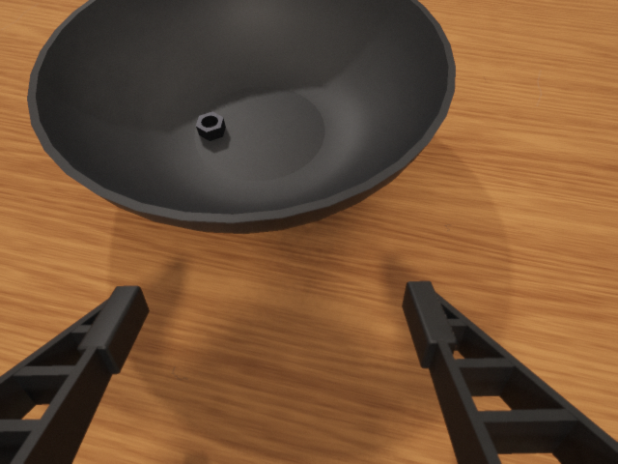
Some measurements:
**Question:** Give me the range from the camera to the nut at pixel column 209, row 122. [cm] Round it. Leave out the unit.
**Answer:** 19

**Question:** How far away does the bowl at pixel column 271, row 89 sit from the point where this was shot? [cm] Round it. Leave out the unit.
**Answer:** 20

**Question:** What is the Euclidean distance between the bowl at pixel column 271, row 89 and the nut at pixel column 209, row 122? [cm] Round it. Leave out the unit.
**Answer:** 4

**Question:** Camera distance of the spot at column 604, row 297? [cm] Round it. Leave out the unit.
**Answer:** 15

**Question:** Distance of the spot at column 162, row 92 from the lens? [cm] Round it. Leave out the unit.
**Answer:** 19

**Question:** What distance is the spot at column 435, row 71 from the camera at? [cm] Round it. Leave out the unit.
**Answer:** 15

